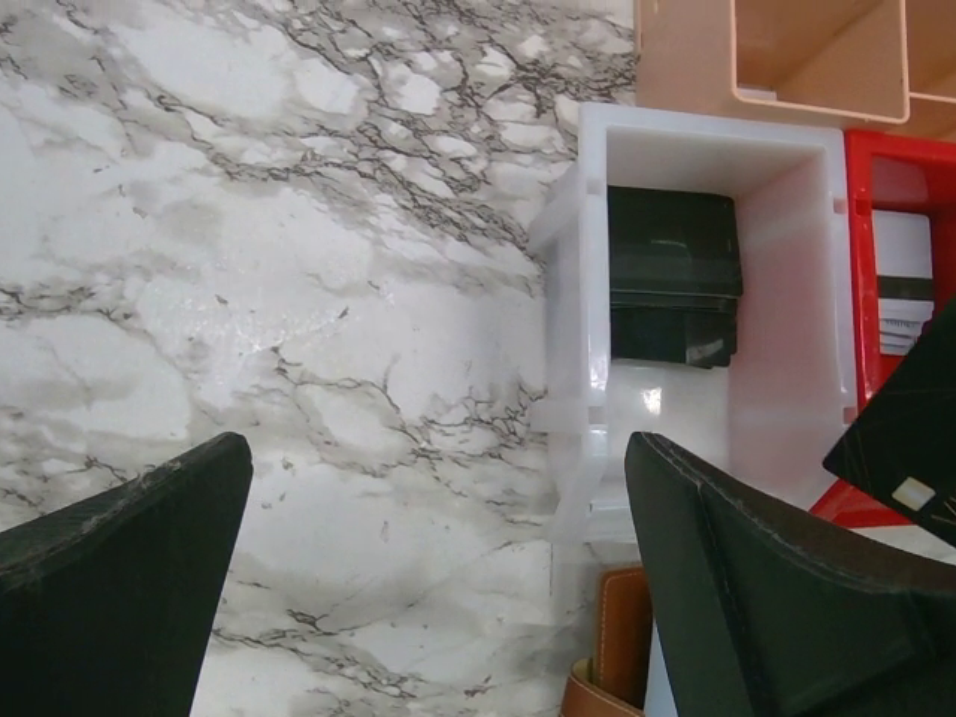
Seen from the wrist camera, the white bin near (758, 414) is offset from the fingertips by 14.8 cm right.
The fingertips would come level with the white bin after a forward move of 10.2 cm.
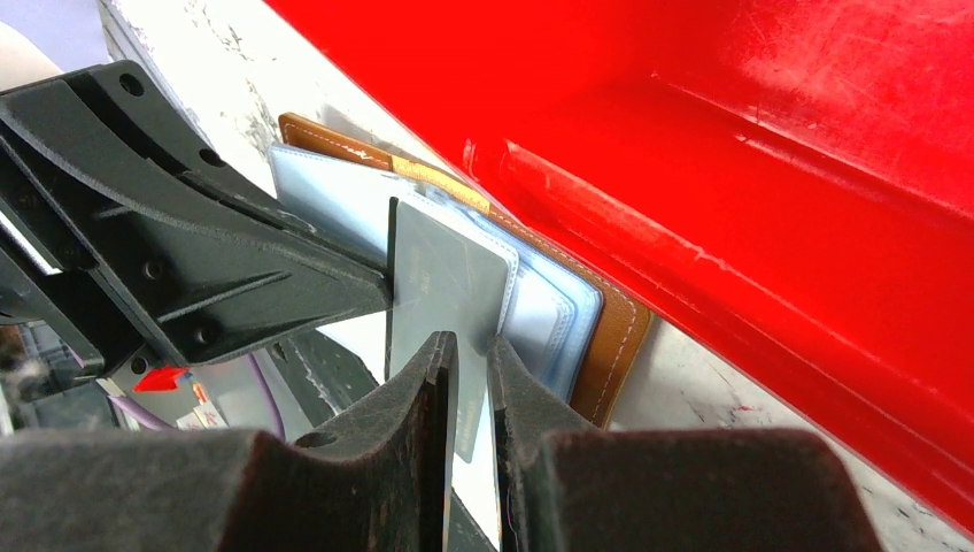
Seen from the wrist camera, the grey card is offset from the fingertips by 0.7 cm left.
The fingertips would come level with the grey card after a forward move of 2.4 cm.
